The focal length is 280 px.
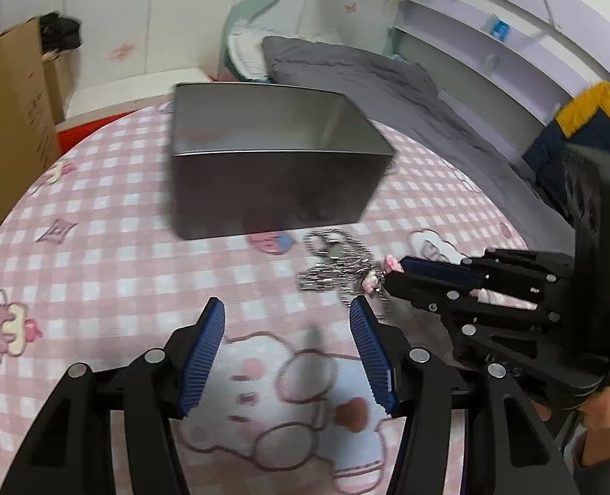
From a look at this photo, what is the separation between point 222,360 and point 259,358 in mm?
19

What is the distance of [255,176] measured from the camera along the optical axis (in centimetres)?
14.2

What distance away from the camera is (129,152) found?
0.642 ft

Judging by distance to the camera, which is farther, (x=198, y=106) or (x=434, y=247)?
(x=434, y=247)

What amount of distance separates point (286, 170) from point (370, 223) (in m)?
0.098

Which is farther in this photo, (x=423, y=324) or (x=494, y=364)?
(x=423, y=324)

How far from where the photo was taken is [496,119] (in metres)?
1.155

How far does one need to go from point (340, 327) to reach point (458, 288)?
0.237ft

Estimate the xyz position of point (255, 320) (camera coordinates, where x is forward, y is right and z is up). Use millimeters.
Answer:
(148, -27, -40)

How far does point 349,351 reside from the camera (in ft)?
0.495

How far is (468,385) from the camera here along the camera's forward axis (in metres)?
0.067

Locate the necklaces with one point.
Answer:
(337,267)

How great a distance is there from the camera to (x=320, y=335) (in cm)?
15.3

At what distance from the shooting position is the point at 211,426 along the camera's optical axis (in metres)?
0.107

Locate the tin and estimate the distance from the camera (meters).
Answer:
(272, 179), 0.149 meters

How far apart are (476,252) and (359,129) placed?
16.5 cm

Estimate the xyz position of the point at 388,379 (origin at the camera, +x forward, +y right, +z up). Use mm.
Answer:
(74, 25, -39)

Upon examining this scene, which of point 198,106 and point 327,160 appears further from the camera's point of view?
point 198,106

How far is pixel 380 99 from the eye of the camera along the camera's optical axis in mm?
967
